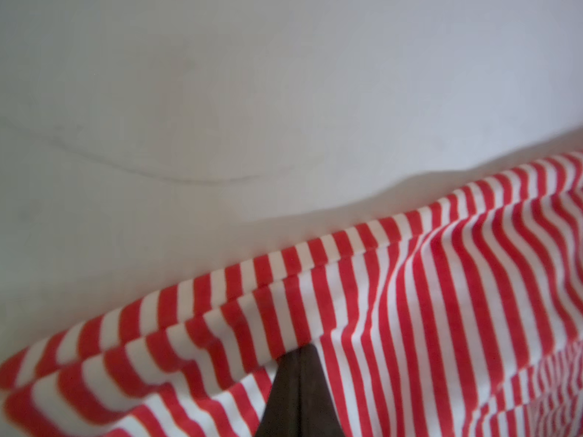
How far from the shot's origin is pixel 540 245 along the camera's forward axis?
105 mm

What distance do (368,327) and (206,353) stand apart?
63 mm

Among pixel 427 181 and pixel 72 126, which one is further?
pixel 427 181

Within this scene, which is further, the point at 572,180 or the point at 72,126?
the point at 572,180

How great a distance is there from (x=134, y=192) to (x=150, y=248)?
0.053 ft

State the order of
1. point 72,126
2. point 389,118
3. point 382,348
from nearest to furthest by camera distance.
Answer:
point 72,126, point 389,118, point 382,348

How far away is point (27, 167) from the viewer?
64 mm

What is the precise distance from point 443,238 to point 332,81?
2.98 inches

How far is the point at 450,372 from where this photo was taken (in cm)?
10.9

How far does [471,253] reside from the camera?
0.11 m

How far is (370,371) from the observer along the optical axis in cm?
10.5

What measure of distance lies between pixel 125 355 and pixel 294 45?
10.0 centimetres

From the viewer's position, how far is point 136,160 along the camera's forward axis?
70mm

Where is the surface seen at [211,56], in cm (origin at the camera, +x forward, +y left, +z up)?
(6.8, 2.1, 4.1)

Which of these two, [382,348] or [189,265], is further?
[382,348]

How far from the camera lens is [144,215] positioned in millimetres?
74

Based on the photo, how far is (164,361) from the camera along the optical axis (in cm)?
7.9

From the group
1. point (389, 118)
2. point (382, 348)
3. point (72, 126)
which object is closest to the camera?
point (72, 126)

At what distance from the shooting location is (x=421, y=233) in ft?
0.32

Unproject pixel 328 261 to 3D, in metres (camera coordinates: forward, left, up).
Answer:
(0.087, -0.013, -0.014)

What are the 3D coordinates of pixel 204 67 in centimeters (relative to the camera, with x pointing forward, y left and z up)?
(6.8, 2.3, 3.8)

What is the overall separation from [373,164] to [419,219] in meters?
0.03

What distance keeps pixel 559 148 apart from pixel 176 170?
0.16 metres
